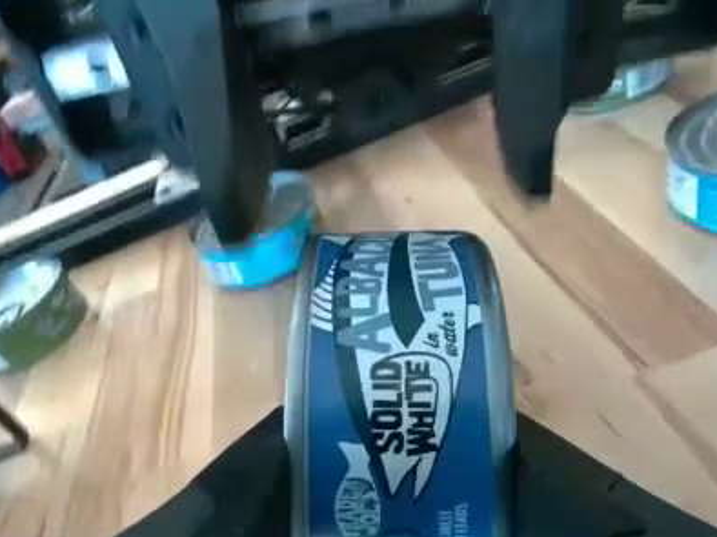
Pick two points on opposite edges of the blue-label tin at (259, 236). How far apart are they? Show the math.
Physical size: about 7.9 cm
Opposite edges: (204, 270), (313, 205)
Size in the image = sqrt((313 - 204)^2 + (270 - 205)^2) = 127 px
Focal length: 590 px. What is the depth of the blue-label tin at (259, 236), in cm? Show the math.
Distance from the camera = focal length * physical size / size in the image = 590 * 7.9 / 127 = 36.7 cm
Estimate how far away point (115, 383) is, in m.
0.35
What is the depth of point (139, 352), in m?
0.36
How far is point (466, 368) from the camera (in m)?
0.09
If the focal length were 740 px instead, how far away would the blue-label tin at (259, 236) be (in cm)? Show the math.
Distance from the camera = focal length * physical size / size in the image = 740 * 7.9 / 127 = 46.0 cm
